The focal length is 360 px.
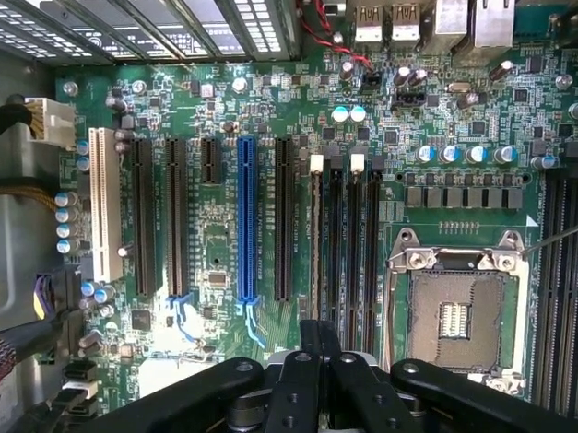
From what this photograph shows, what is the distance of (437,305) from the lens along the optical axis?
200mm

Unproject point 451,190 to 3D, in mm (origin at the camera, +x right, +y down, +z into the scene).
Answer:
(86, -14, 191)

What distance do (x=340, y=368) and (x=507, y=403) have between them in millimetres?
42

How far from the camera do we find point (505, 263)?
192 millimetres

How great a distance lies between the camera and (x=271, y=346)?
0.697ft

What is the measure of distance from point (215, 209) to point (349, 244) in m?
0.079

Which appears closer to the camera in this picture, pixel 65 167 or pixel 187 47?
pixel 187 47

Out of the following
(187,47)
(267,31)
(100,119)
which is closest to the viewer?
(267,31)

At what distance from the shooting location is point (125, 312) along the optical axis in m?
0.219

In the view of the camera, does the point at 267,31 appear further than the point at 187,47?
No

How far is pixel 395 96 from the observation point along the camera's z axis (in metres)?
0.188

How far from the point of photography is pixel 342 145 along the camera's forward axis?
200mm

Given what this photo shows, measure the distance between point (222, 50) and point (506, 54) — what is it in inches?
5.84

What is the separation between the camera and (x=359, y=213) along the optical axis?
199 millimetres

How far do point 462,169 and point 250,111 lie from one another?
0.395 feet

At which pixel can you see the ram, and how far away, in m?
(315, 244), 0.202 m

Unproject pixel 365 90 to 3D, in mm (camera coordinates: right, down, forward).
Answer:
(41, -68, 197)

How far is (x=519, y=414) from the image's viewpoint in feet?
0.259

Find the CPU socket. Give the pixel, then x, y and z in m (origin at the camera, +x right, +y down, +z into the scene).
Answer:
[455, 317], at (0.093, 0.056, 0.200)
